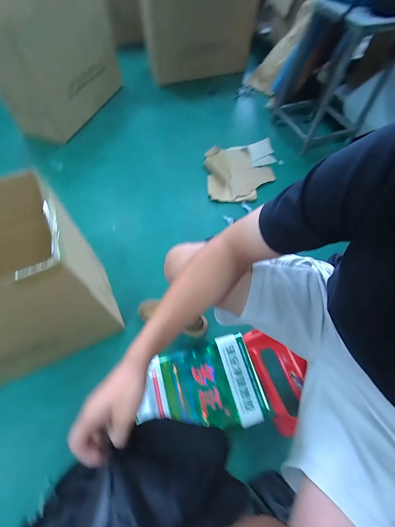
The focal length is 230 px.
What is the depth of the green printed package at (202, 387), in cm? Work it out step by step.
Opposite edges: (137, 412), (270, 412)
Actual size: about 37.6 cm
Size in pixels = 270 - 137 = 133 px
Depth = focal length * actual size / size in pixels = 230 * 37.6 / 133 = 65.0 cm
